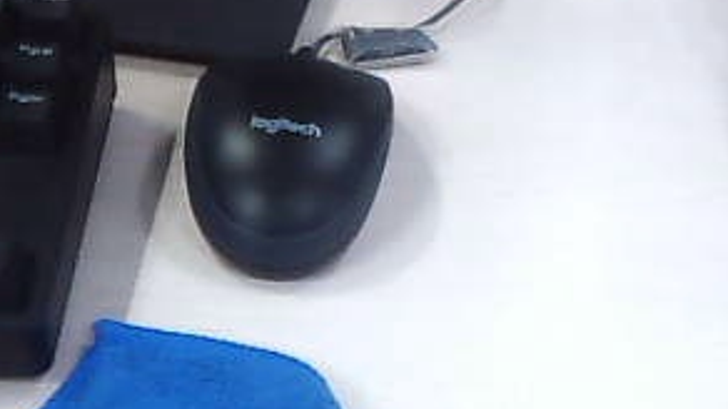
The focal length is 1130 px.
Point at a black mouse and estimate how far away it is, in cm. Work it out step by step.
Pixel: (287, 133)
Opposite edges: (186, 139), (376, 190)
Size in the image = sqrt((376 - 186)^2 + (190 - 139)^2) = 197 px
Actual size ≈ 5.6 cm
Depth = focal length * actual size / size in the image = 1130 * 5.6 / 197 = 32.1 cm
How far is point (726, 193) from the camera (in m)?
0.39
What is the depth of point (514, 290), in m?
0.33
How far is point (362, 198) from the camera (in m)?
0.32
